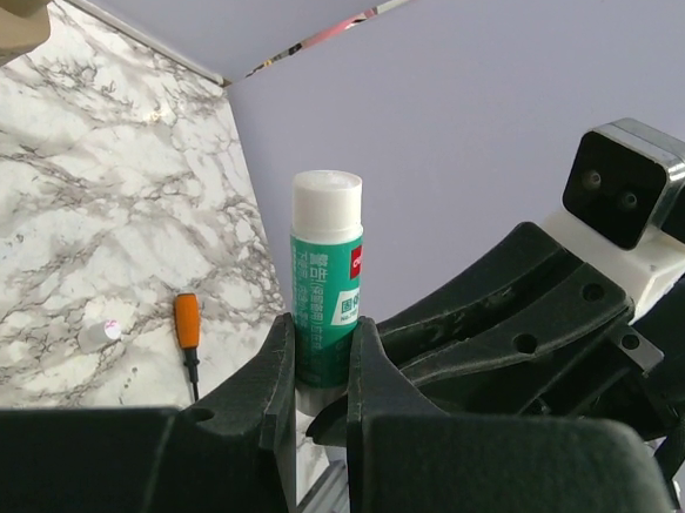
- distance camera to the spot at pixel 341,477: 83.4 centimeters.
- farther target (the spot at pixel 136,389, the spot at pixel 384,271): The spot at pixel 384,271.
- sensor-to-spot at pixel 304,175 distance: 11.9 centimeters.
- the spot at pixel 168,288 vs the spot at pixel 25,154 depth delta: 12.7 centimeters.
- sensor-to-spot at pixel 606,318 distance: 16.1 centimeters.
